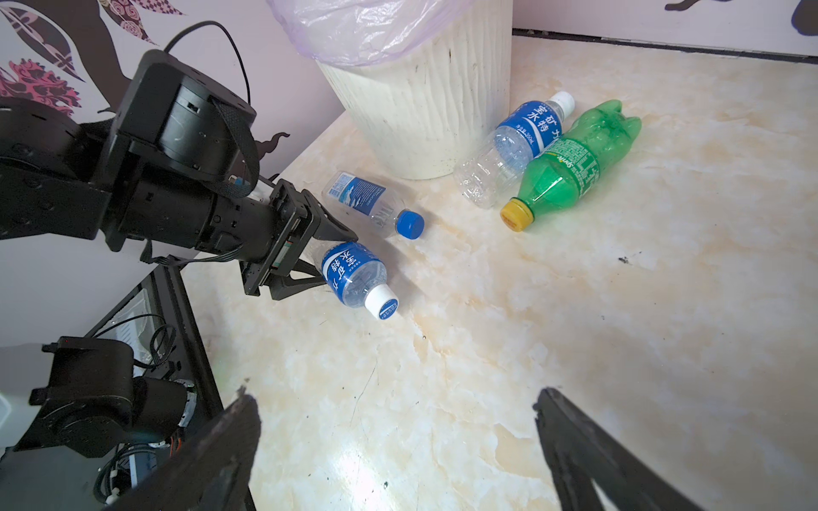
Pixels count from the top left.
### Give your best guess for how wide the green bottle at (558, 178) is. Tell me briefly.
In reality, the green bottle at (558, 178) is 55 mm wide.

